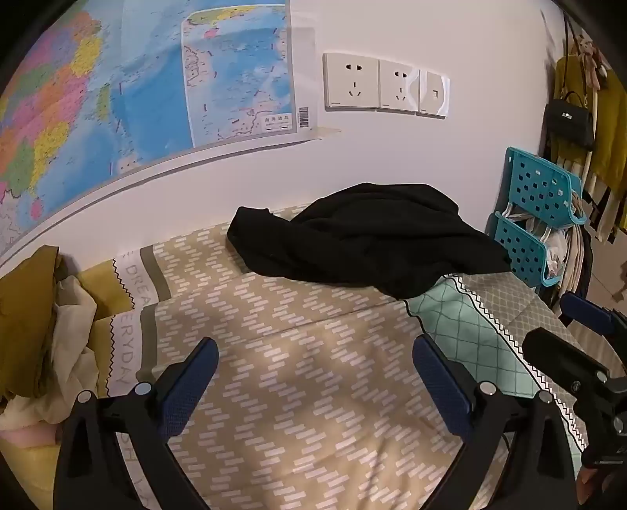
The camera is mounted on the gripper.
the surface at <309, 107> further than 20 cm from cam Yes.
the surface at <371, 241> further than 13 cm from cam Yes.
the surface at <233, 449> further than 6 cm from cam Yes.
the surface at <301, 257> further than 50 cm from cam No.
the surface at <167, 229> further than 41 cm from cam No.
